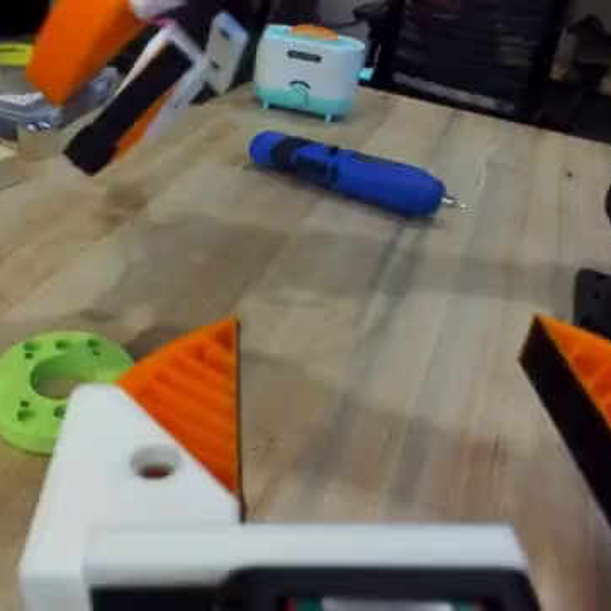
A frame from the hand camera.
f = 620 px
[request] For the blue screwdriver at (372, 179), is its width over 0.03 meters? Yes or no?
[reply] yes
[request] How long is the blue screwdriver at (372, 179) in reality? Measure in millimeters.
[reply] I'd put the blue screwdriver at (372, 179) at 222 millimeters.
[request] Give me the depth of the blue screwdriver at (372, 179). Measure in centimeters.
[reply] Depth: 60.0 centimeters.
